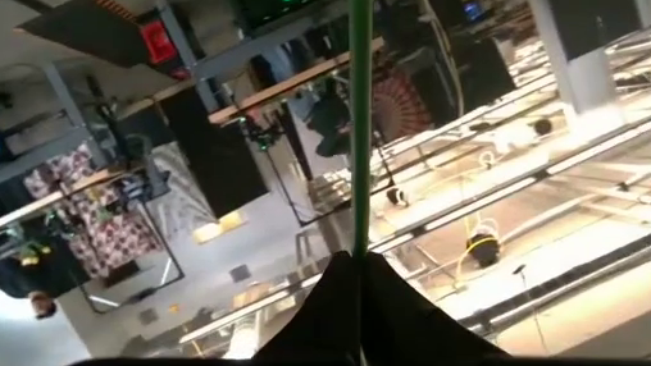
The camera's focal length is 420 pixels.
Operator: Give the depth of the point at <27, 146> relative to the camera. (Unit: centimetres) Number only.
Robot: 288
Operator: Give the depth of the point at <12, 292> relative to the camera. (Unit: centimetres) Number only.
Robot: 320
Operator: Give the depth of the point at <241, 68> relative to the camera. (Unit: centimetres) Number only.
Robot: 280
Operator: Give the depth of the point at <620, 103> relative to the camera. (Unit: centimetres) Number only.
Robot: 372
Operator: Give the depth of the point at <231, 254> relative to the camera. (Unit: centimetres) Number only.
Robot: 384
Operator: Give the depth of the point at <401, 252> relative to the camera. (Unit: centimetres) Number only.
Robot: 387
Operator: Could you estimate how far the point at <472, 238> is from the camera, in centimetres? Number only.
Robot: 379
